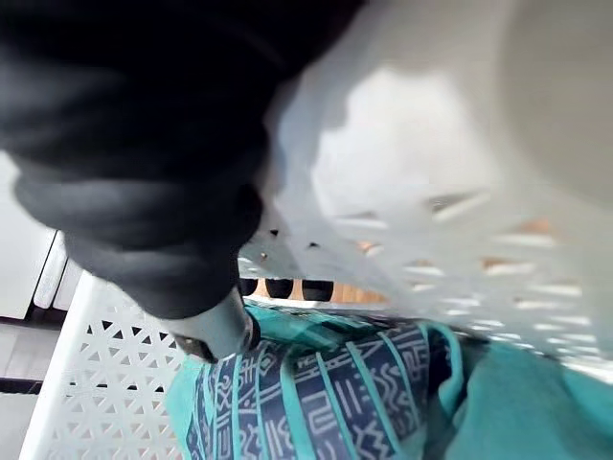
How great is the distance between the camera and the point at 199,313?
0.074 meters

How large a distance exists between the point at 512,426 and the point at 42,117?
0.583ft

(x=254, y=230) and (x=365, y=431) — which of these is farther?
(x=365, y=431)

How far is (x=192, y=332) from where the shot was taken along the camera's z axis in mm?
79

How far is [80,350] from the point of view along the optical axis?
0.182 meters

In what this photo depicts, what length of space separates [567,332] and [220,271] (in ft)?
0.386

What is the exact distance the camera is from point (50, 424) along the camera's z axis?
0.557 ft

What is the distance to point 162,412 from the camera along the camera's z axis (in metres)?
0.201

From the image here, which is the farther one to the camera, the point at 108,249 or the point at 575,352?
the point at 575,352

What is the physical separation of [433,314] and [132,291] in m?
0.104

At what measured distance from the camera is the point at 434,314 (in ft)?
0.373

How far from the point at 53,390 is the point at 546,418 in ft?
0.853

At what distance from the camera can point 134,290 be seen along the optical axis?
2.49 inches

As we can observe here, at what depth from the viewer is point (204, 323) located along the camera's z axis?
0.255ft

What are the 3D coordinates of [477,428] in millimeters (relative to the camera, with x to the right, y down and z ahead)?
(76, 79, 123)

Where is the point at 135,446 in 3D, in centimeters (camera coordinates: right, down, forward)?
(-10.7, 13.3, 19.0)
